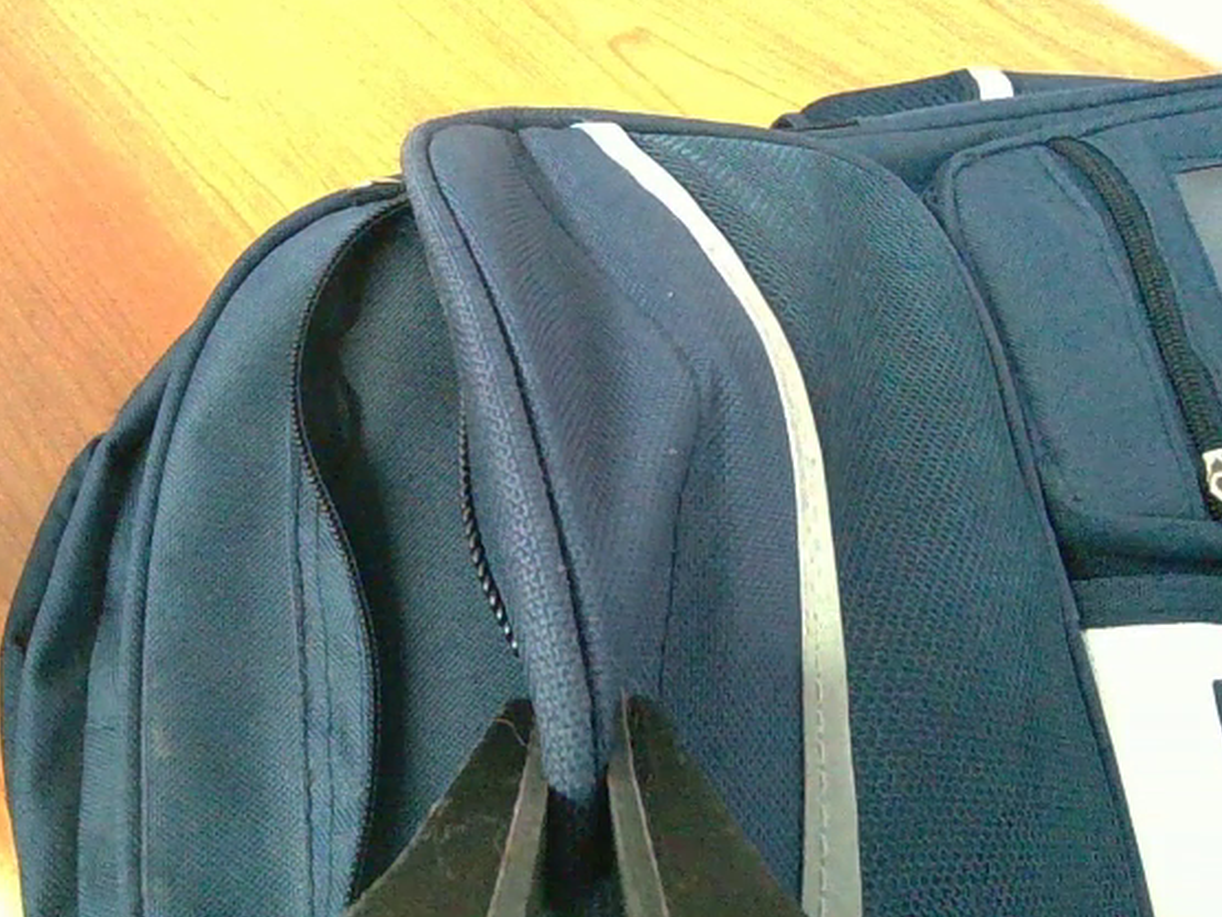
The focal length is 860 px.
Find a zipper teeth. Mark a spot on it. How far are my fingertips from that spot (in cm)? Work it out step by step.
Where the fingertips would meet: at (577, 743), depth: about 9.5 cm
Zipper teeth: at (1205, 416), depth: about 22.3 cm
Ahead = object depth - fingertip depth = 22.3 - 9.5 = 12.8 cm
Right of the fingertips: about 16.6 cm
Down from the fingertips: about -4.0 cm
Straight-line distance = sqrt(ahead^2 + right^2 + down^2) = sqrt(12.8^2 + 16.6^2 + (-4.0)^2) = 21.3 cm
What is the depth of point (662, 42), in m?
0.438
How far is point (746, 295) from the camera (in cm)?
16.6
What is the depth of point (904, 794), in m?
0.149
